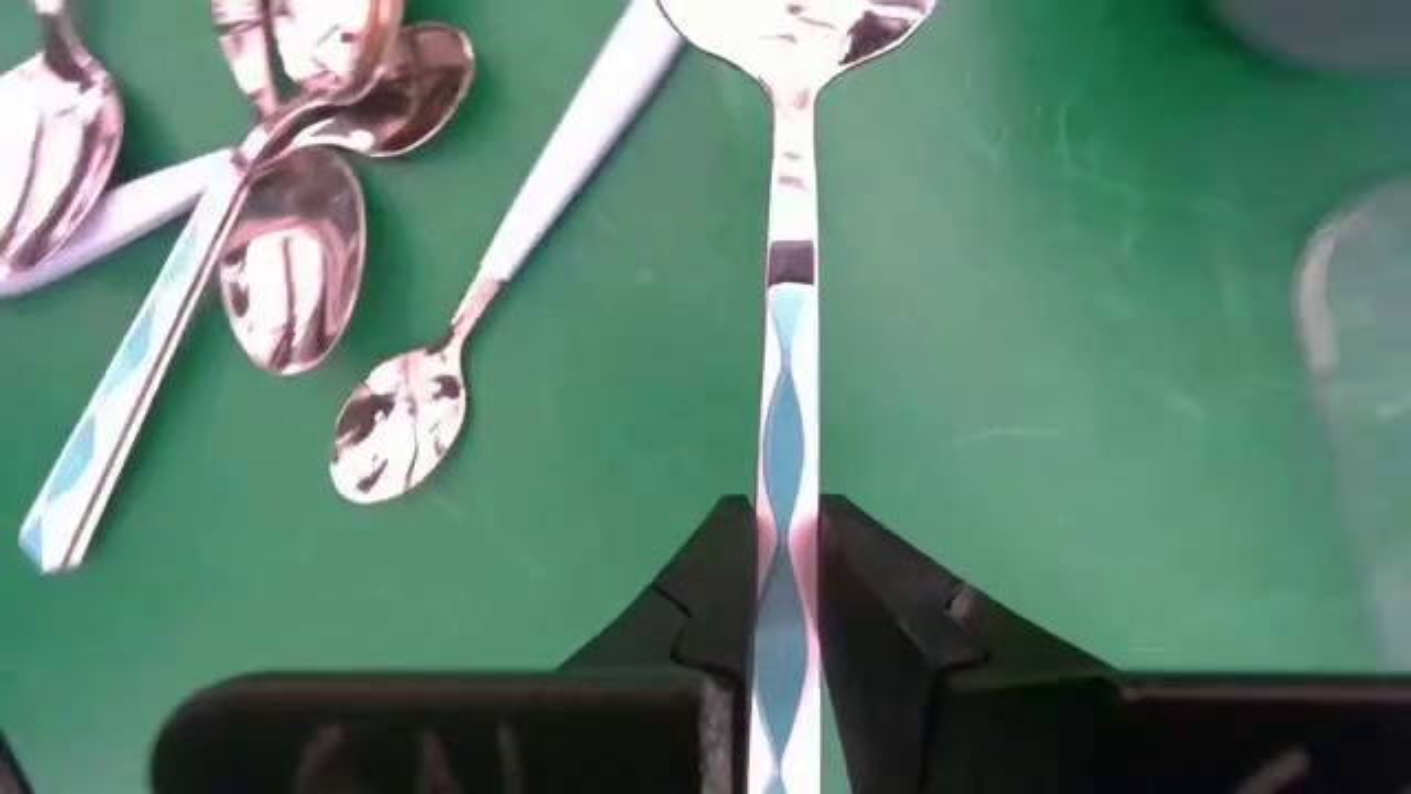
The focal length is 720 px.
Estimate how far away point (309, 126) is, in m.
0.18
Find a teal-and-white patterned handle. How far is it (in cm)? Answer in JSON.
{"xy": [60, 521], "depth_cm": 19.5}
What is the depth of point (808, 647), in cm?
10.6
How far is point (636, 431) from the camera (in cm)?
19.4
